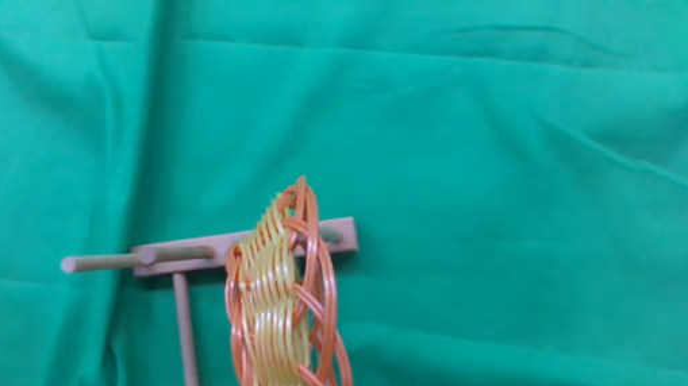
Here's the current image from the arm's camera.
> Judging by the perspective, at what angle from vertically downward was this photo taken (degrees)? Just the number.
5
